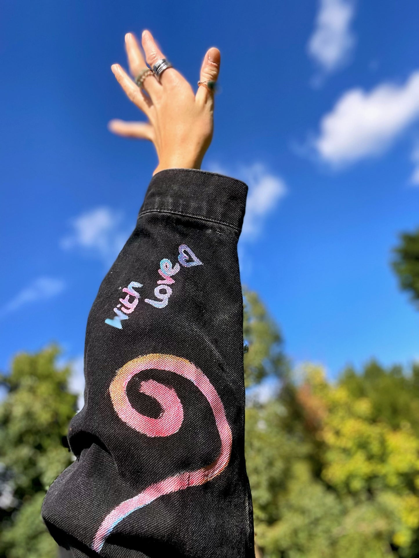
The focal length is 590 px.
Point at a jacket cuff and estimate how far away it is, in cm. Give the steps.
Location: (197, 196)
Edges: (148, 188), (245, 203)
Span in the image = sqrt((245 - 148)^2 + (203 - 188)^2) = 98 px
Actual span: about 11.5 cm
Depth = focal length * actual span / span in the image = 590 * 11.5 / 98 = 69.2 cm
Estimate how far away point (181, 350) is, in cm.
62.5
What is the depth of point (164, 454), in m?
0.59
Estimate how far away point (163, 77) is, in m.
0.74
